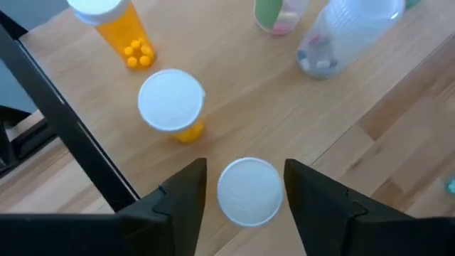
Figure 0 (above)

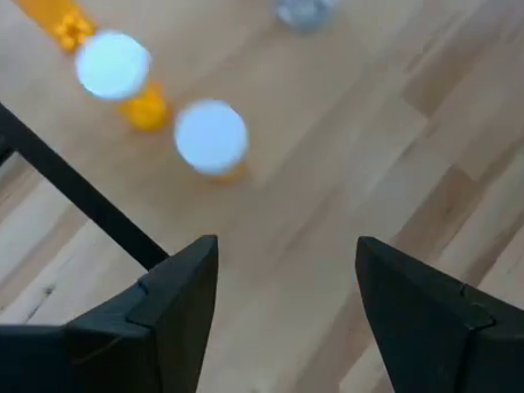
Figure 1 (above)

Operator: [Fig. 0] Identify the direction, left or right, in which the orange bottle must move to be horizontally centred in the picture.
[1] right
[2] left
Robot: 1
